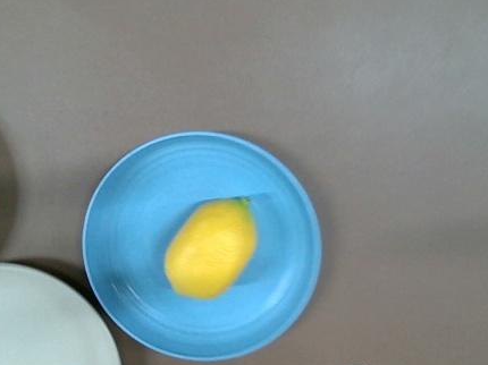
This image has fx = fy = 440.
Prompt: Determine whether the lemon is narrower than 2.7 cm. Answer yes or no.
Response: No

Prompt: For my lab report, what is the width of the blue plate located at [146, 196]?
Response: 18.8 cm

Prompt: How long is the lemon in actual size?
Response: 8.6 cm

